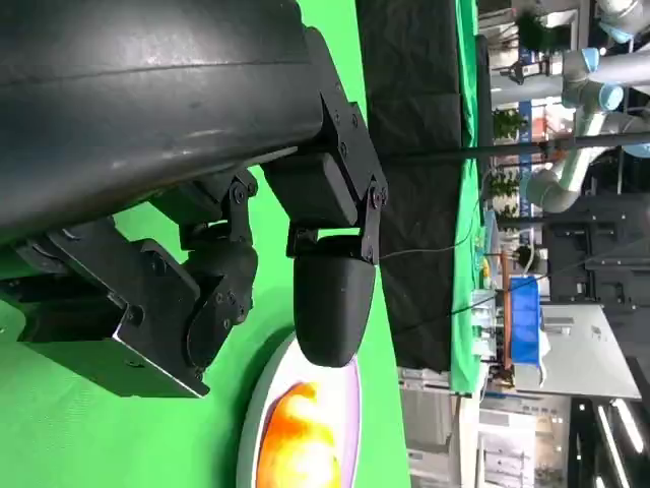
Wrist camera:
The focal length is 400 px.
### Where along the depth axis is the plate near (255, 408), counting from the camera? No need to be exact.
Looks like 243 millimeters.

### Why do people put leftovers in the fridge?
The cold slows the growth of germs, so the food stays safe to eat for longer.

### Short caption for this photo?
Black robot gripper above a green surface

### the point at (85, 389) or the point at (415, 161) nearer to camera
The point at (85, 389), it seems.

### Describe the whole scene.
A black robotic gripper reaches over a bright green surface, near a pale dish holding something orange and yellow. The view is turned sideways, and behind it is a cluttered indoor workspace with robot arms, black sheeting and a blue bin-like container. Bright strip lights are visible in one corner.

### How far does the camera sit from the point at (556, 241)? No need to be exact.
Its depth is about 2294 millimeters.

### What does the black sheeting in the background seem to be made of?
Fabric or thin plastic

